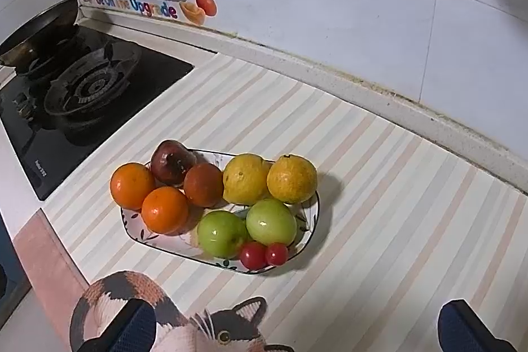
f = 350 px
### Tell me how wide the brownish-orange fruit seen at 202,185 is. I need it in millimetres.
50 mm.

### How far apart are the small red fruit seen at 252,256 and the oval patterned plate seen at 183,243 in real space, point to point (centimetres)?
10.7 cm.

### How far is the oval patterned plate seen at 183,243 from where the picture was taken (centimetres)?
42.5 cm.

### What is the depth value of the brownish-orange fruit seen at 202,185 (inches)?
16.6 in.

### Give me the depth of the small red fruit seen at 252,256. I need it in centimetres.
37.5 cm.

